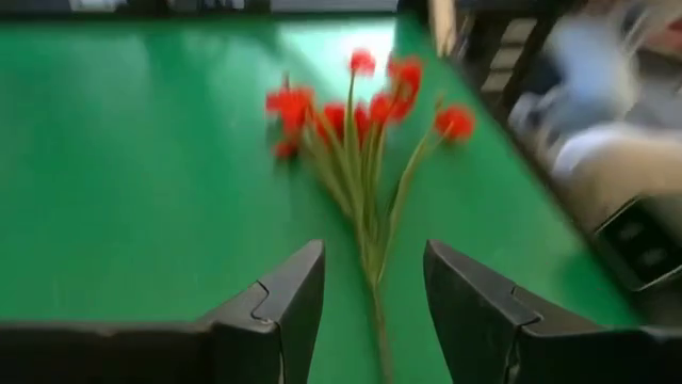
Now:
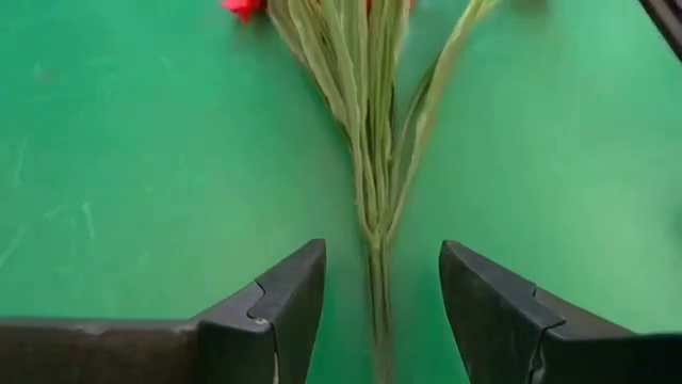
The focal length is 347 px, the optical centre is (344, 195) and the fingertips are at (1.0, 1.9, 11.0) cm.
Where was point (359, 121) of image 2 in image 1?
[360, 213]
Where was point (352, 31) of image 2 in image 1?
[352, 161]
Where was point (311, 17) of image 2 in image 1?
[327, 156]
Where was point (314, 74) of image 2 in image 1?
[330, 188]
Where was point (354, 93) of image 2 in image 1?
[356, 197]
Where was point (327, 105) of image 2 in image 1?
[339, 207]
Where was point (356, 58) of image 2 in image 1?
[355, 177]
